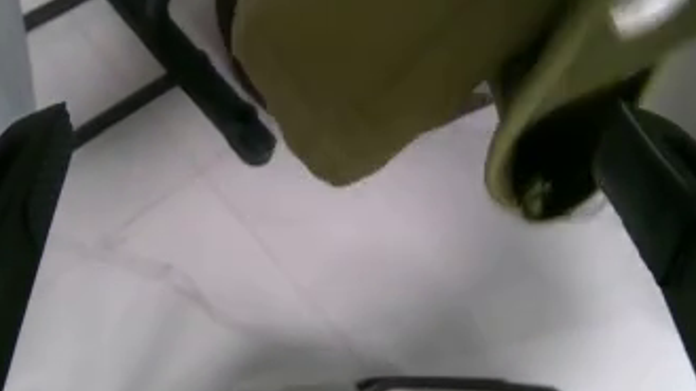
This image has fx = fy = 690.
Measured from the camera, pixel (x=400, y=263) sits behind pixel (x=77, y=292) by 0.113 meters.
The z-distance from the camera to pixel (x=570, y=383) is 0.824 meters.
Seen from the camera, pixel (x=235, y=195) lies at a depth of 0.781 meters.
The range from the camera to pixel (x=608, y=305) is 0.872 meters.
Pixel (x=176, y=36) has a depth from the camera of 0.763 meters.
